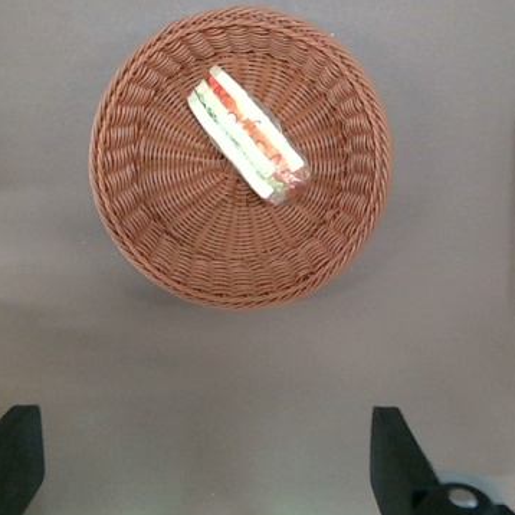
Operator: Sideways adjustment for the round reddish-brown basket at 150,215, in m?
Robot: 0.094 meters to the left
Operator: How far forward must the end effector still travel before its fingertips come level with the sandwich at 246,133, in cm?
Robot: 34.7 centimeters
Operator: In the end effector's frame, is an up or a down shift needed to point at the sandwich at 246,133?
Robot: up
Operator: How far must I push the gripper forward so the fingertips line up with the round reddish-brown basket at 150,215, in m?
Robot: 0.436 meters
